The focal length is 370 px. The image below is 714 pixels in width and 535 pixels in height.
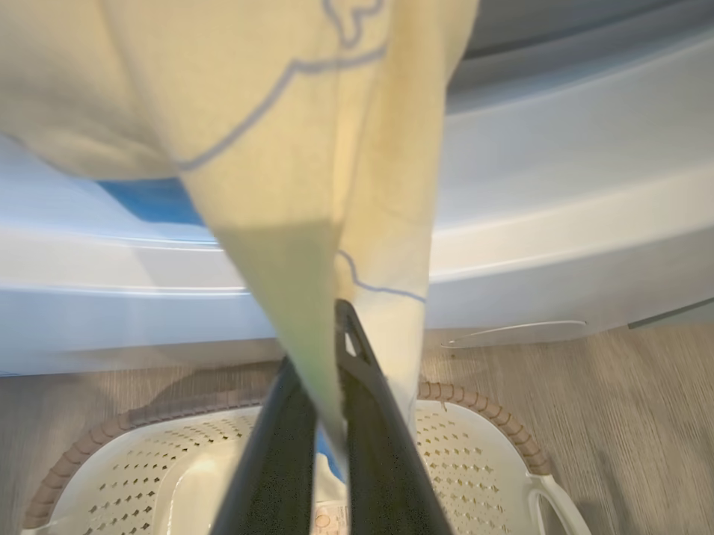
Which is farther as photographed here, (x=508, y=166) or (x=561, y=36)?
(x=508, y=166)

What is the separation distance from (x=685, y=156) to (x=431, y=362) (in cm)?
31.0

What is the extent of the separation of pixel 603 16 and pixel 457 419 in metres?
0.210

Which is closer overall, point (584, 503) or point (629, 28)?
point (629, 28)

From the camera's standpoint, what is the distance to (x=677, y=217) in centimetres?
12.4

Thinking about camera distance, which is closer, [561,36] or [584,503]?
[561,36]

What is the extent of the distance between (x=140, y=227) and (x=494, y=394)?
37.7 cm

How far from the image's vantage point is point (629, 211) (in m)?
0.128

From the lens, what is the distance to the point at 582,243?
0.441 feet

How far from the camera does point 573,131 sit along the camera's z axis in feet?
0.349

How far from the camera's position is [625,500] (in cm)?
38.4

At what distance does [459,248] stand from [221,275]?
0.093m

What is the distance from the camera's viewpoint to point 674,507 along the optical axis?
0.393 m

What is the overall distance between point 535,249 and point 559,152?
37 millimetres

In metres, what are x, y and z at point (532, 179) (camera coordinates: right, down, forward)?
(0.058, -0.029, 0.124)

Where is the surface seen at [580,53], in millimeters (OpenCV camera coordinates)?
(50, -48, 82)

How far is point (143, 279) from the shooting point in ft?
0.416

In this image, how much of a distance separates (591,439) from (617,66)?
0.430m

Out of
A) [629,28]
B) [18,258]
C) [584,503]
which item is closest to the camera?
[629,28]

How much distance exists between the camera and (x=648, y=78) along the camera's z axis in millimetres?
90

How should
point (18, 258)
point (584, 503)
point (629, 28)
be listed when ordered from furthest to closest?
point (584, 503)
point (18, 258)
point (629, 28)

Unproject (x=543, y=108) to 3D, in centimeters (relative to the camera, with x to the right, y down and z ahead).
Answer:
(4.9, -4.2, 9.7)

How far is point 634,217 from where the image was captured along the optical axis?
128mm
